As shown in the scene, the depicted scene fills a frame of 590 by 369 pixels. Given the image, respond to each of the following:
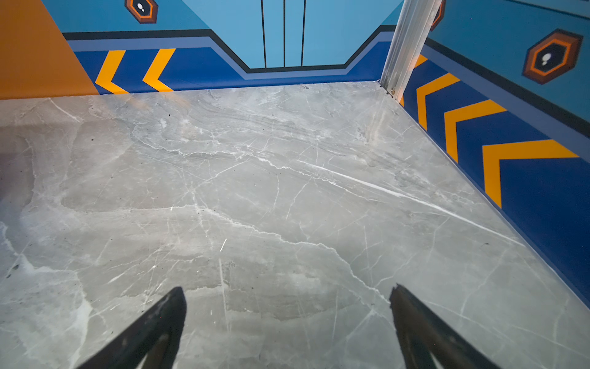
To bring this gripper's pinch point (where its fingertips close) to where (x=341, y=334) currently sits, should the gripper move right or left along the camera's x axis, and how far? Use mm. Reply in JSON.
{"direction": "right", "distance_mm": 37}

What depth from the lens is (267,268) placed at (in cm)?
17.0

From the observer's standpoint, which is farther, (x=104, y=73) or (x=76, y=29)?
(x=104, y=73)

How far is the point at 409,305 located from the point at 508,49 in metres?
0.32

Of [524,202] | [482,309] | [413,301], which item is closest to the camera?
[413,301]

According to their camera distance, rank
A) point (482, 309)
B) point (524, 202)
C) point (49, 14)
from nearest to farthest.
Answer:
point (482, 309) → point (524, 202) → point (49, 14)

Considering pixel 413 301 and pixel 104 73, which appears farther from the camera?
pixel 104 73

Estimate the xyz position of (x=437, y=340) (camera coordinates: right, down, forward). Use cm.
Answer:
(4.7, 4.8, 6.6)

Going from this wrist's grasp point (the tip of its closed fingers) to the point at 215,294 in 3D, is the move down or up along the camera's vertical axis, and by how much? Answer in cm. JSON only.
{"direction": "down", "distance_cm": 3.2}

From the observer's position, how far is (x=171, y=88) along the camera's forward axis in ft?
1.28

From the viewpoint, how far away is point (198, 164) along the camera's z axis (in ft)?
0.81

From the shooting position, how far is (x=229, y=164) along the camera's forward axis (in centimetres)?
24.6

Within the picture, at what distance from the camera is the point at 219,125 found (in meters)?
0.29

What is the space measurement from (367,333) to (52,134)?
428 mm

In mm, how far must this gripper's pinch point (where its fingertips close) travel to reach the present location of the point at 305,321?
70

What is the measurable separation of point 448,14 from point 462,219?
0.940 feet

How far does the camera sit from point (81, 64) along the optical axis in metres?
0.35

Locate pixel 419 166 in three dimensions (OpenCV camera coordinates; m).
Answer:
(0.155, -0.014, 0.248)

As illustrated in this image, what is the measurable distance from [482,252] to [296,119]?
248mm

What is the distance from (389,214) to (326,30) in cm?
31.4

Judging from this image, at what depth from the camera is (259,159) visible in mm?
252

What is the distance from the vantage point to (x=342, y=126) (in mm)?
299

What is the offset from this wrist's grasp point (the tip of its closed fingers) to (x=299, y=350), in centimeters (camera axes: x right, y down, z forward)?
(0.8, 5.5, 4.2)

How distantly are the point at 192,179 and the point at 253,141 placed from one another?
8.7 centimetres

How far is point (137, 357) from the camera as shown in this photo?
6.6cm

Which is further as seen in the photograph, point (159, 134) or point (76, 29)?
point (76, 29)

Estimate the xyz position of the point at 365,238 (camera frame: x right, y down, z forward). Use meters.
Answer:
(0.068, 0.051, 0.187)
